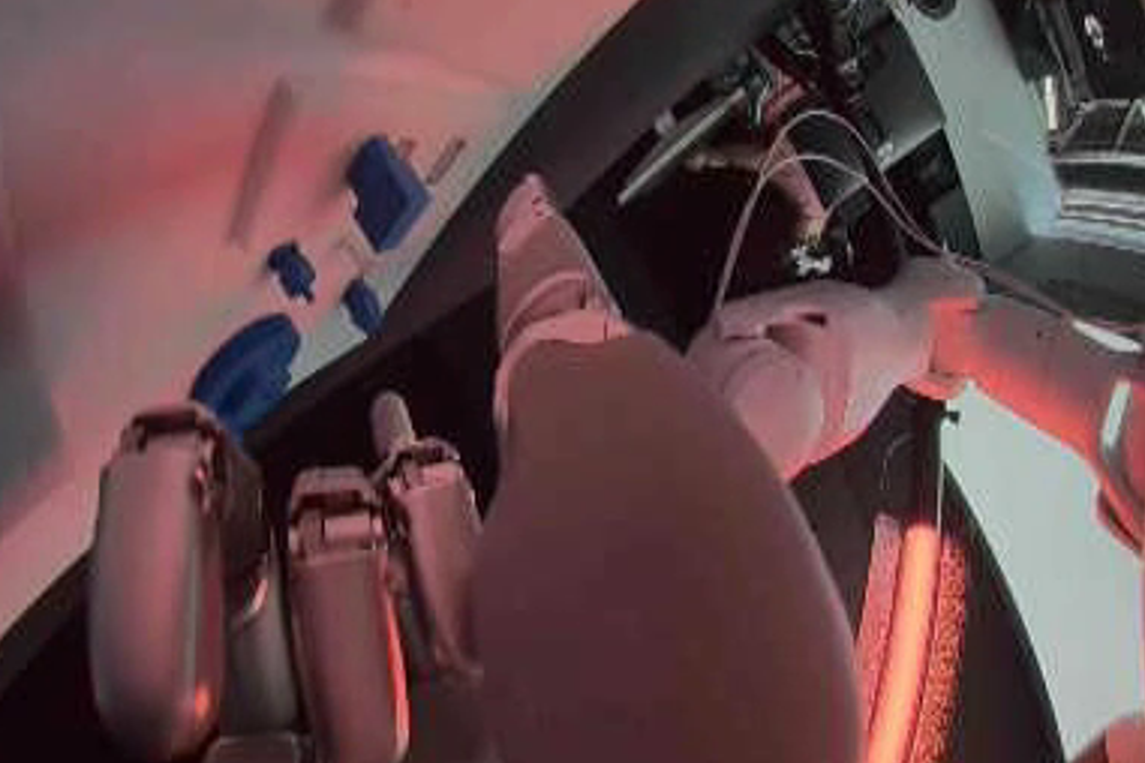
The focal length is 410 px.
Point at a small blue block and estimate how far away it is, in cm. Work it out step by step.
Location: (389, 190)
Edges: (354, 217), (411, 167)
Size in the image = √((411 − 354)² + (217 − 167)²) = 76 px
Actual size ≈ 2.3 cm
Depth = focal length × actual size ÷ size in the image = 410 × 2.3 ÷ 76 = 12.4 cm
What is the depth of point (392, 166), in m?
0.115
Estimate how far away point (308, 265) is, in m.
0.142
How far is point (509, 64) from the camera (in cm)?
13.8
